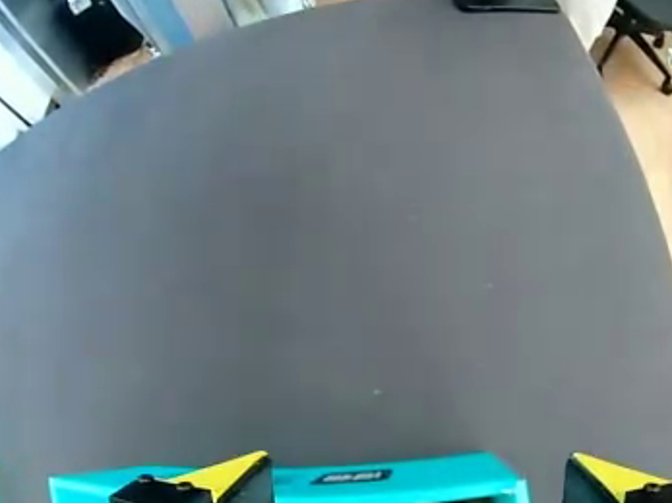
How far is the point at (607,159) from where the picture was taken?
The z-distance from the camera to the point at (607,159) is 38.3 cm.
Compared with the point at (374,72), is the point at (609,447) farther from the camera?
nope
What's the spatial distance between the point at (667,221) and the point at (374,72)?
The actual distance between the point at (667,221) and the point at (374,72) is close to 118.9 cm.
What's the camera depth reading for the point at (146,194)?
The distance between the camera and the point at (146,194) comes out to 50.9 cm.
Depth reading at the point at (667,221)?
The distance from the camera to the point at (667,221) is 104.6 cm.
